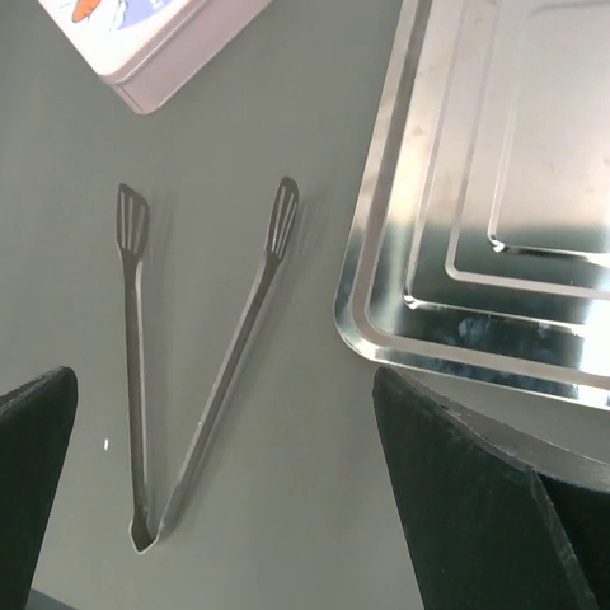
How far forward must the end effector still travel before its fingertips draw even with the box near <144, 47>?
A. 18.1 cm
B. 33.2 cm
B

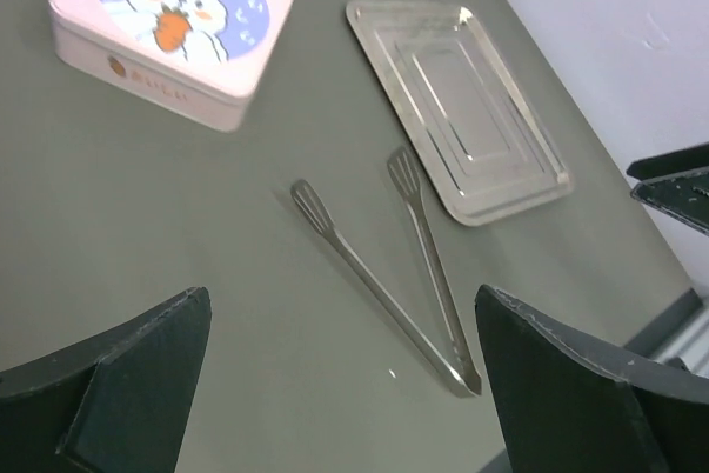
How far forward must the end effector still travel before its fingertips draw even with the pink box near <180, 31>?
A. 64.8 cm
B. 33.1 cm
B

